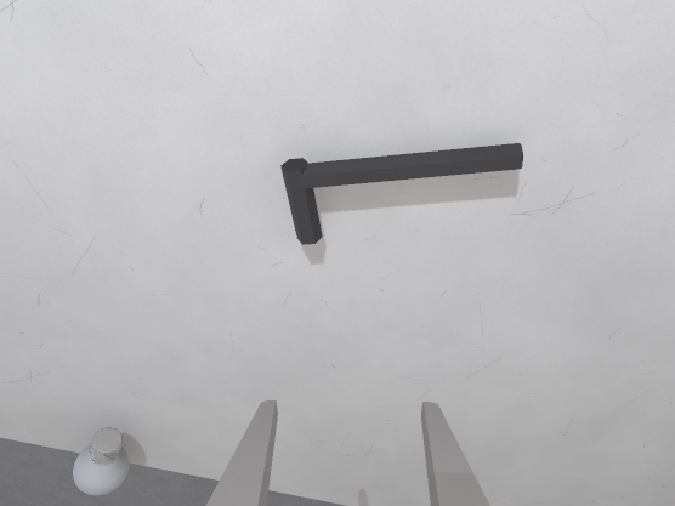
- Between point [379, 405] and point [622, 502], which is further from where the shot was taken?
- point [622, 502]
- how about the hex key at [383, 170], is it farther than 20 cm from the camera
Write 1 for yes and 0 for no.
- 0
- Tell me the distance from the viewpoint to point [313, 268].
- about 19.0 cm
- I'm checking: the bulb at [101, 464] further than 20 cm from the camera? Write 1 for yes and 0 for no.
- 1
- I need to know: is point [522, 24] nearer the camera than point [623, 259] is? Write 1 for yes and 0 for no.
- 1
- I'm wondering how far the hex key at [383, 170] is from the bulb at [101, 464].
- about 21.0 cm
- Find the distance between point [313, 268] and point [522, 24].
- about 10.6 cm
